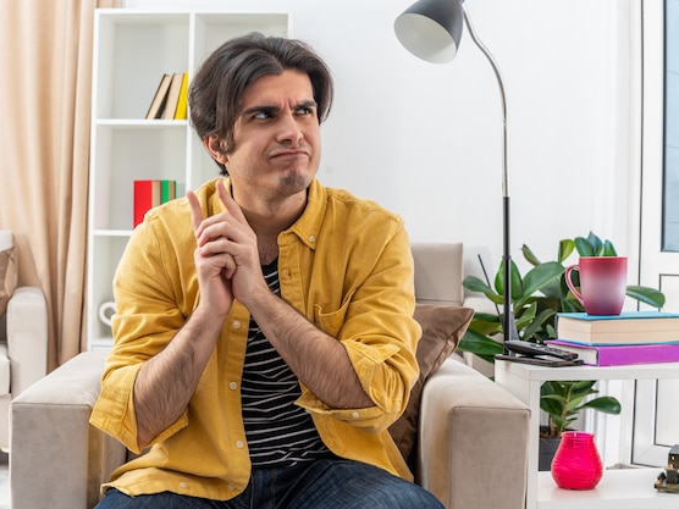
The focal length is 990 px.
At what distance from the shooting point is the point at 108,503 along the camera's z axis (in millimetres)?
1514

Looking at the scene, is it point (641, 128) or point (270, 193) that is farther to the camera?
point (641, 128)

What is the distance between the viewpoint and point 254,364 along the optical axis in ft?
5.44

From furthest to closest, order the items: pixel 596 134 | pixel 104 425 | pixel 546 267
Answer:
pixel 596 134, pixel 546 267, pixel 104 425

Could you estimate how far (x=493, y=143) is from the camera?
153 inches

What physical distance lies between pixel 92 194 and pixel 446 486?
2490 mm

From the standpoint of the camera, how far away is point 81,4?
4013 mm

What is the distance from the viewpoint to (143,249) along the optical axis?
1700 millimetres

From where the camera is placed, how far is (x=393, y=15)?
12.9 ft

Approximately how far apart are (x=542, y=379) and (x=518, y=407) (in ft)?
0.79

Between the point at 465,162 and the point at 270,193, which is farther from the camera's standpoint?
the point at 465,162

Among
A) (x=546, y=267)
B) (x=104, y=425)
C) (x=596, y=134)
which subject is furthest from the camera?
(x=596, y=134)

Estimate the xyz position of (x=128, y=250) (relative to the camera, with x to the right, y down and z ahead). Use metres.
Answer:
(-0.37, -0.01, 1.73)

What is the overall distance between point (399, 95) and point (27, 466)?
264cm

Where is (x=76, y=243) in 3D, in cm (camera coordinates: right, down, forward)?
(-106, -4, 399)

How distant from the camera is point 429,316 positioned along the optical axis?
6.90 ft

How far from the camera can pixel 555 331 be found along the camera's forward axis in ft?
10.1

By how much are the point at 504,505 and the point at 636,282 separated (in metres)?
2.05

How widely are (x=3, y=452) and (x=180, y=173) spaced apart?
1282mm

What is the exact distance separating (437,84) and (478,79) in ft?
0.52

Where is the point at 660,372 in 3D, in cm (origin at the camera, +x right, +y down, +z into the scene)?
(64, 24, 196)

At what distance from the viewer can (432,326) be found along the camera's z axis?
2079 millimetres

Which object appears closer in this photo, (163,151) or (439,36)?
(439,36)
